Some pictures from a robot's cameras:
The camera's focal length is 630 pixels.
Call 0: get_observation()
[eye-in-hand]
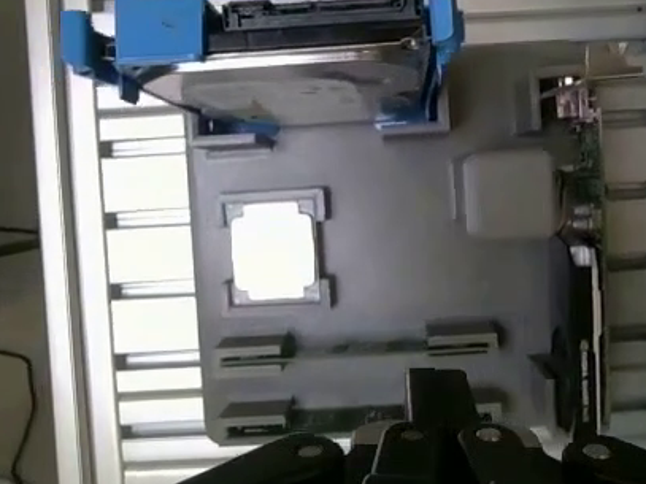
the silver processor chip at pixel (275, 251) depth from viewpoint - 33.0 centimetres
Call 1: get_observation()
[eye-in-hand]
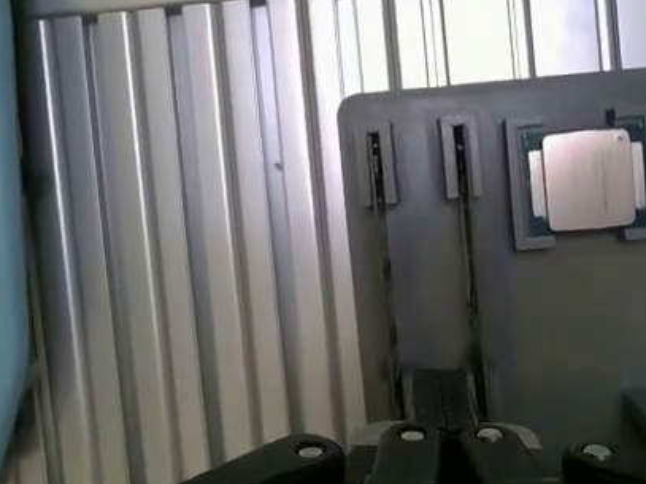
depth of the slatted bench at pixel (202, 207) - 30.4 centimetres
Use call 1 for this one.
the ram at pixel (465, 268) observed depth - 27.8 centimetres
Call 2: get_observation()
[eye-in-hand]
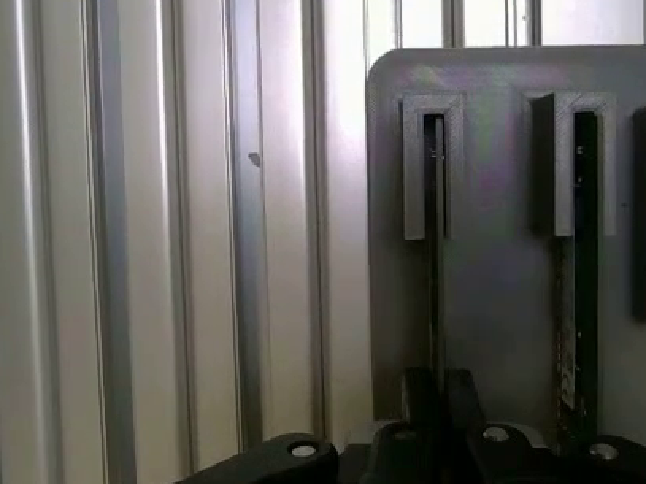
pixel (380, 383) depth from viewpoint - 17.8 centimetres
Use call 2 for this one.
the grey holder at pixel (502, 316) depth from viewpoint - 17.0 centimetres
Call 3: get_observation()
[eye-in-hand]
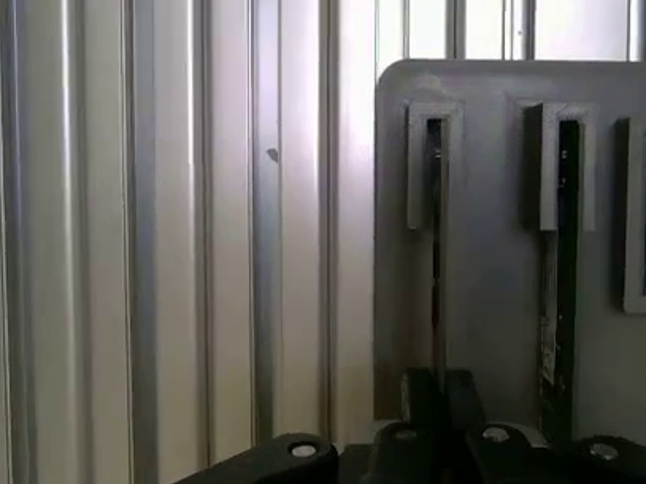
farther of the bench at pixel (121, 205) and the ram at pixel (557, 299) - the bench
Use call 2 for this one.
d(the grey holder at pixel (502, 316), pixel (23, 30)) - 15.9 centimetres
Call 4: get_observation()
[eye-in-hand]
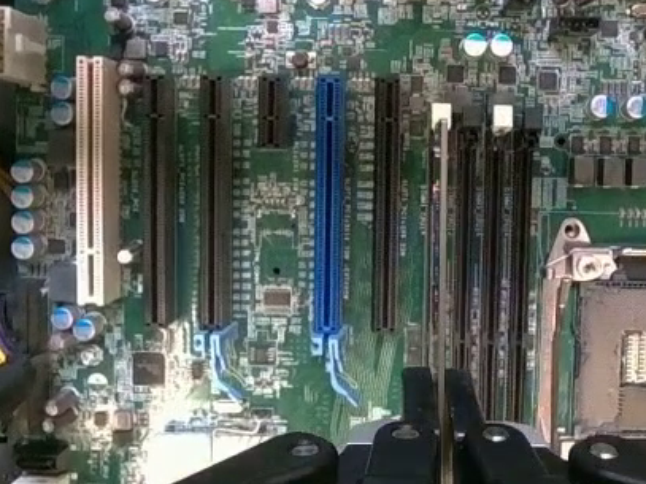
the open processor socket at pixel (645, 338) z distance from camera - 22.1 centimetres
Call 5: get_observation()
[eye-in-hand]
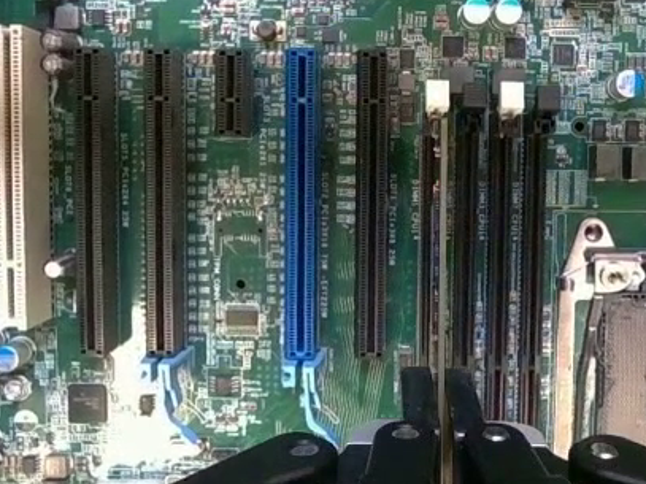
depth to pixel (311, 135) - 18.1 centimetres
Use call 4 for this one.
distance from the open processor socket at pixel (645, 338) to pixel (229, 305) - 15.3 centimetres
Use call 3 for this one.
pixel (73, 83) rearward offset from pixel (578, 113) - 4.8 centimetres
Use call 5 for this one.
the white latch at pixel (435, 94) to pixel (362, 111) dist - 2.4 centimetres
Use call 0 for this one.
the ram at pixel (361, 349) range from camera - 33.4 centimetres
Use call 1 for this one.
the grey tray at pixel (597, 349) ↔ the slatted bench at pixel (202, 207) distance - 19.5 centimetres
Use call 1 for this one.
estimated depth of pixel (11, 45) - 26.9 centimetres
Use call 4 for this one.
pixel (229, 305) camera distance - 23.3 centimetres
